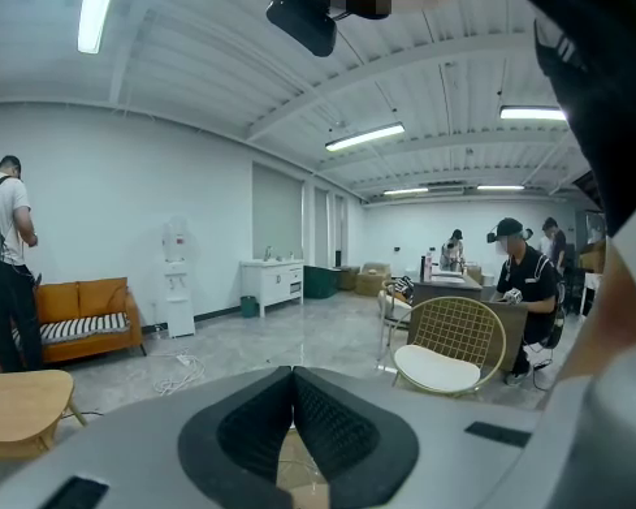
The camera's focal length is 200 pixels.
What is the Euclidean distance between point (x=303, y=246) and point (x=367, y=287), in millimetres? ~1635 millimetres
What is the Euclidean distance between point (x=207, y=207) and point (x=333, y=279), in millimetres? ~2677 millimetres
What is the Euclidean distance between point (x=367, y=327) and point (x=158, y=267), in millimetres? ~2723 millimetres
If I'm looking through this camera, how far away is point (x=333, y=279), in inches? ~157.1 inches
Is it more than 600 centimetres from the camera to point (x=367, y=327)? No
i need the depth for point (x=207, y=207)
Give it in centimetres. ~243.5 centimetres
